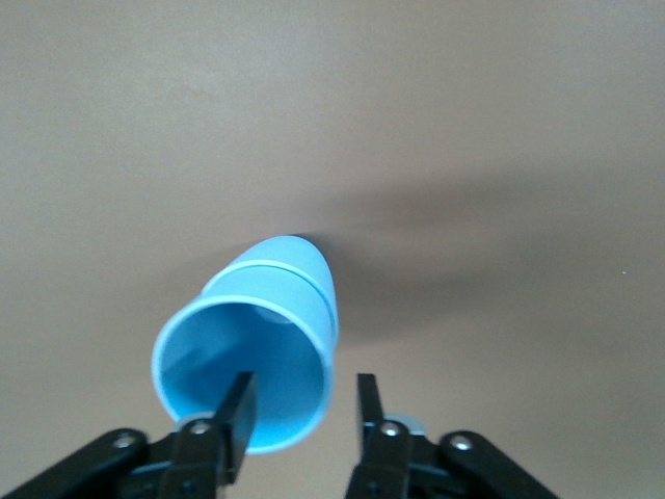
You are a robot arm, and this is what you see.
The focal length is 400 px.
The upright blue cup near (272, 333) sideways from the fingers: how far in metres?
0.030 meters to the left

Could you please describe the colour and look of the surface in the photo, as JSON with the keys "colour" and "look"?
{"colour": "greyish beige", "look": "plain and smooth"}

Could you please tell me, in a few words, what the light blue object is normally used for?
Holding drinks

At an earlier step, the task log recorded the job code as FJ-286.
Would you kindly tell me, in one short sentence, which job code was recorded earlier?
The recorded job code was FJ-286.

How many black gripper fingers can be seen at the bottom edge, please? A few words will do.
Two gripper fingers

